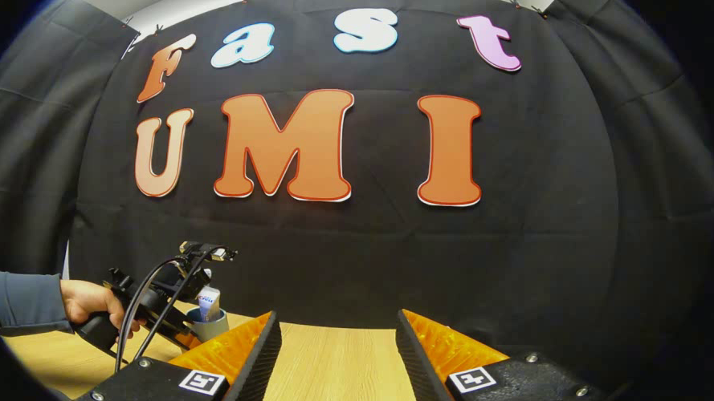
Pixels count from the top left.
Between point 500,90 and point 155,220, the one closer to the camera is point 500,90.
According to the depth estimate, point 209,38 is 28.2 in from the camera.
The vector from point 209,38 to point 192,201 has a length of 28.5 in.
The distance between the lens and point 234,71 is 27.2 in.
